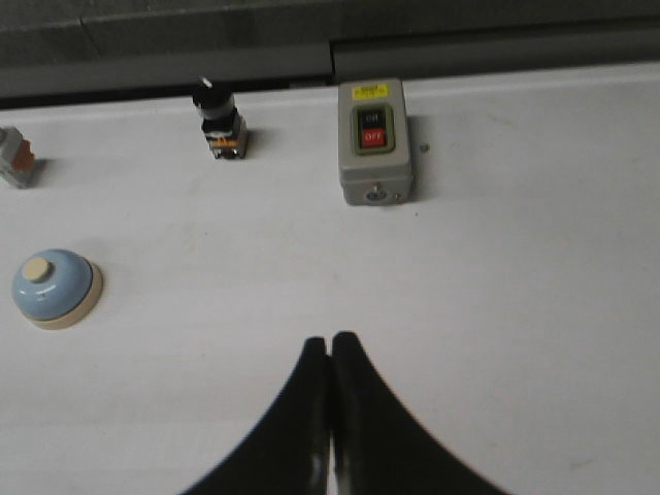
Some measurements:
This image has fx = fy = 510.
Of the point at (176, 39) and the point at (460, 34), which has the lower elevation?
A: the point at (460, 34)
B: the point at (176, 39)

A: the point at (460, 34)

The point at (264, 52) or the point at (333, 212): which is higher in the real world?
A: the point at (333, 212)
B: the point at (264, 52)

B: the point at (264, 52)

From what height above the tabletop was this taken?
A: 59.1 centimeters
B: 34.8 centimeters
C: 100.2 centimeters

B: 34.8 centimeters

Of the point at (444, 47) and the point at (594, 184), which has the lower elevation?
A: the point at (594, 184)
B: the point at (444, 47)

A: the point at (594, 184)

